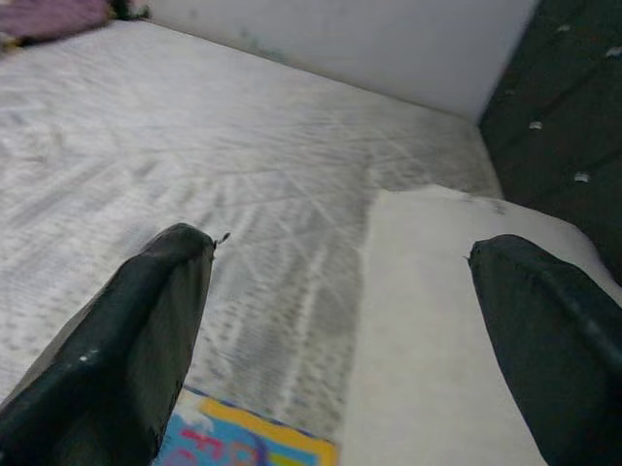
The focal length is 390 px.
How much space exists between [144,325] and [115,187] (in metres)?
0.664

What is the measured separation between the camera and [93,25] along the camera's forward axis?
1.142m

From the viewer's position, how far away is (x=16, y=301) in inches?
18.11

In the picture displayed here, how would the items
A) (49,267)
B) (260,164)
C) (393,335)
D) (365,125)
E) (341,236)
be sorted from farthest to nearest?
1. (365,125)
2. (260,164)
3. (341,236)
4. (49,267)
5. (393,335)

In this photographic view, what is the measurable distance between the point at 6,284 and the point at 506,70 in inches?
47.96

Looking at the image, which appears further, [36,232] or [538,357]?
[36,232]

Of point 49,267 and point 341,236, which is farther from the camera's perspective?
point 341,236

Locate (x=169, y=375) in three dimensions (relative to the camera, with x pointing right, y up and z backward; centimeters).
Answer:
(-2.7, -2.8, -7.5)

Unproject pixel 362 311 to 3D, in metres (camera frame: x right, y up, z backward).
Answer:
(0.064, -0.107, -0.508)

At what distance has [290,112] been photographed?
101.3 centimetres

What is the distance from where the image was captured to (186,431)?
393 mm

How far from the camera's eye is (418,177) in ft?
2.962

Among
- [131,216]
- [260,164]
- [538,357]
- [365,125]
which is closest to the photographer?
[538,357]

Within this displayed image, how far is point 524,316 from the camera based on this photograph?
0.079 meters

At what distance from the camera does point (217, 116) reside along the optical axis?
2.979 feet

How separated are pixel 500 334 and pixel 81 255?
22.24 inches

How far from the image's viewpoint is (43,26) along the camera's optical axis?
1014 mm

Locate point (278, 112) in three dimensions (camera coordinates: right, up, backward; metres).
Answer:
(-0.088, 0.293, -0.997)

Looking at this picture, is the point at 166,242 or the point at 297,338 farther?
the point at 297,338

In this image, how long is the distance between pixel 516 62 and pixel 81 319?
1.227 metres

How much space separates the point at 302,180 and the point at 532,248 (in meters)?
0.716

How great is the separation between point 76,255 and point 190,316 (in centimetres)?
52.8

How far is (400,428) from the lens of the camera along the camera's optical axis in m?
0.333
